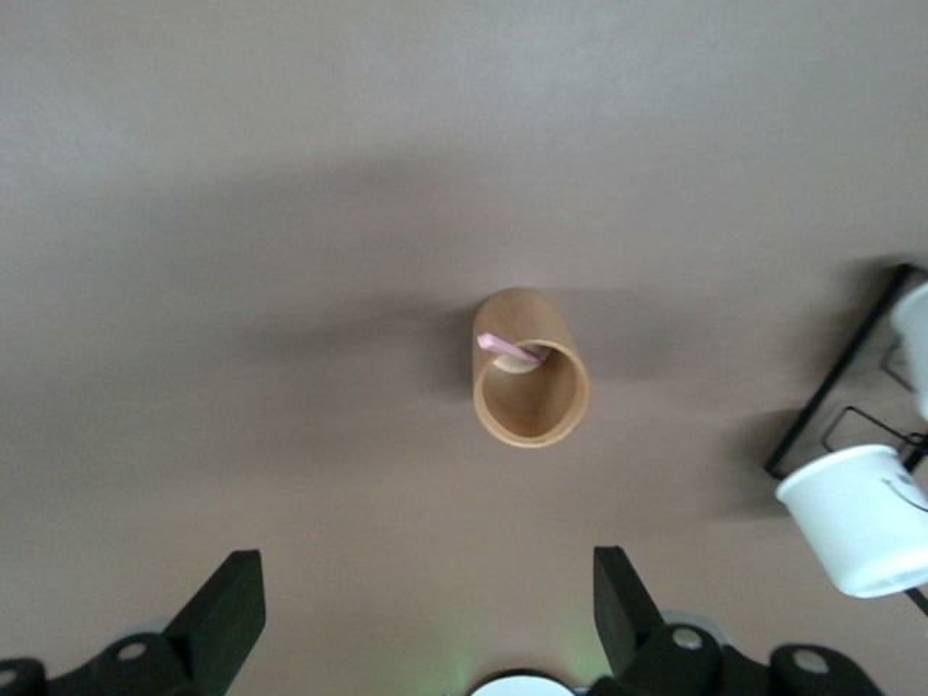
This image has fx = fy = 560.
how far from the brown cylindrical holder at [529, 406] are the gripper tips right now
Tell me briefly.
My estimate: 27.5 cm.
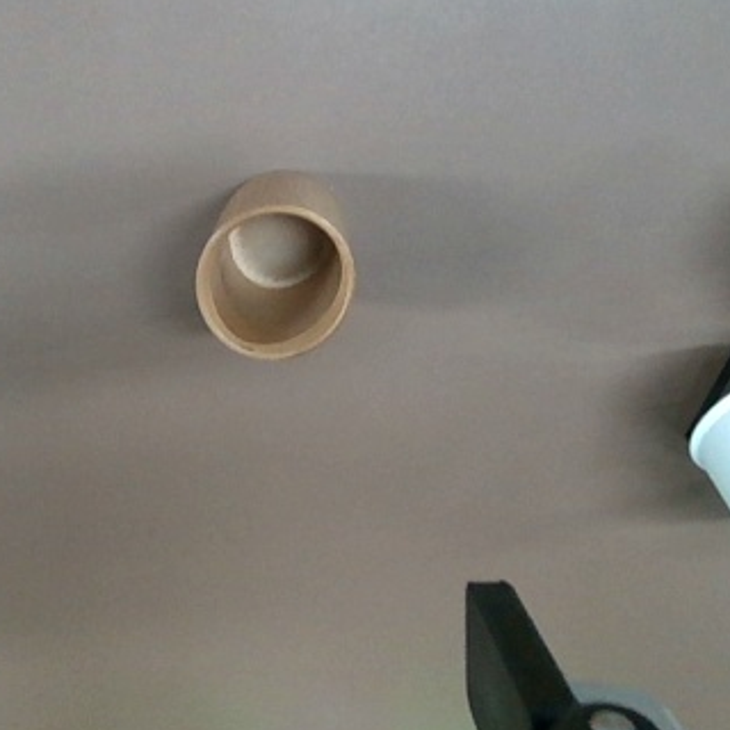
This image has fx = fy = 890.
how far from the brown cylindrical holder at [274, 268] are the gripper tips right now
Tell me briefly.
My estimate: 39.7 cm.
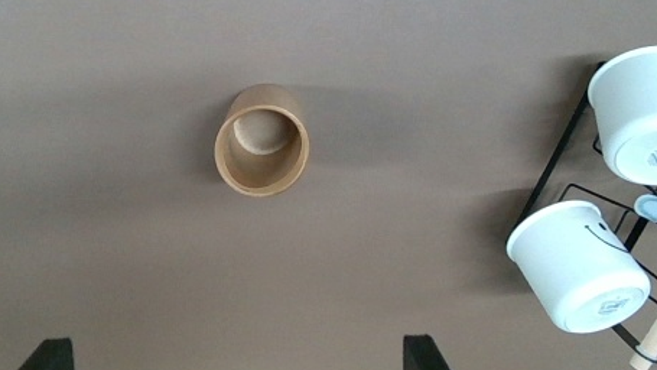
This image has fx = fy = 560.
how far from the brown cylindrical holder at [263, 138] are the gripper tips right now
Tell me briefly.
My estimate: 42.3 cm.
